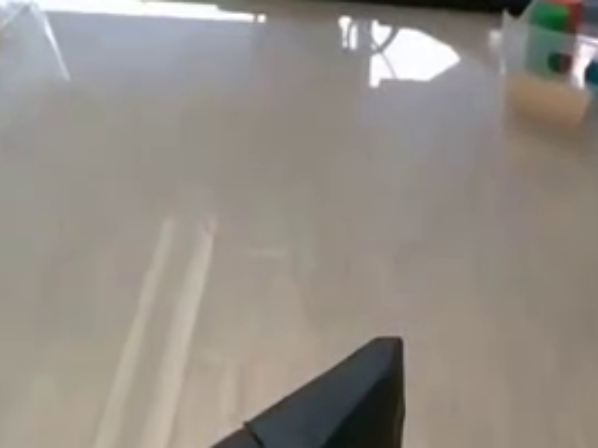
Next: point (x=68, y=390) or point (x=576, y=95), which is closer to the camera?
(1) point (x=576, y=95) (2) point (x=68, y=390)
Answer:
(2)
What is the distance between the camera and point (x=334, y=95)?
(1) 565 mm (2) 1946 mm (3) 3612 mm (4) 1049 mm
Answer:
(1)
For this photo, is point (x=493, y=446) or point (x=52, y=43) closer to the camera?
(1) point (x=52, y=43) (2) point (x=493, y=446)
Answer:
(2)
